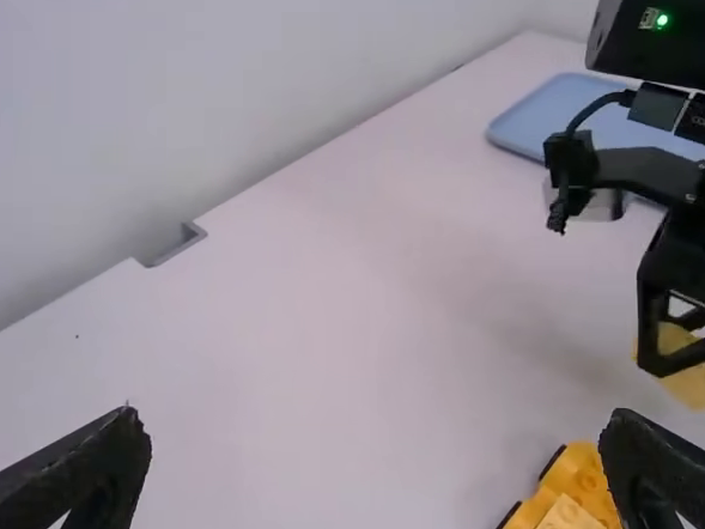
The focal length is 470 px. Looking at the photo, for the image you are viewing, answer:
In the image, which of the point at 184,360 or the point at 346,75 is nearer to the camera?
the point at 184,360

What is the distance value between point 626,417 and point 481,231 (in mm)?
383

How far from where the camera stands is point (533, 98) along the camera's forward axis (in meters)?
0.661

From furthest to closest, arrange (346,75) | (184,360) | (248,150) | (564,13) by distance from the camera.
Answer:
(564,13), (346,75), (248,150), (184,360)

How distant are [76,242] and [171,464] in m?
0.234

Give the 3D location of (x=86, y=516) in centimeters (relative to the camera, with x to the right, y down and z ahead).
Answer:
(-4.7, 4.4, 8.3)

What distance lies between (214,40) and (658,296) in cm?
42.0

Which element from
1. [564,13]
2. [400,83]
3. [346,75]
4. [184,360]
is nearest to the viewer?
[184,360]

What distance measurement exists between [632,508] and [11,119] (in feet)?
1.407

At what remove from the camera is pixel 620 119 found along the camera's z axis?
0.610 meters

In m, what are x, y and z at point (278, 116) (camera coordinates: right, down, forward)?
(-0.085, -0.170, 0.540)

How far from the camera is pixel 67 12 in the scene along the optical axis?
345 mm

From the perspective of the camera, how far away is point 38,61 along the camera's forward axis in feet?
1.134

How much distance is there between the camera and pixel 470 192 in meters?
0.503

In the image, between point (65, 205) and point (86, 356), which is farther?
point (65, 205)

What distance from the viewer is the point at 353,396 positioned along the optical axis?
0.330 metres

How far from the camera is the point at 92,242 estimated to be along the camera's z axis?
0.436 metres

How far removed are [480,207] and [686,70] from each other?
31.6cm

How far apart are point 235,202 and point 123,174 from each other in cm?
11.0

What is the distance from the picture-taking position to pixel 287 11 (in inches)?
19.17

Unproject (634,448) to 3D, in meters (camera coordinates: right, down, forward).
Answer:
(0.051, 0.033, 0.081)

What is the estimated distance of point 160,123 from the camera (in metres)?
0.436

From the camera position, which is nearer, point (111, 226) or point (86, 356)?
point (86, 356)
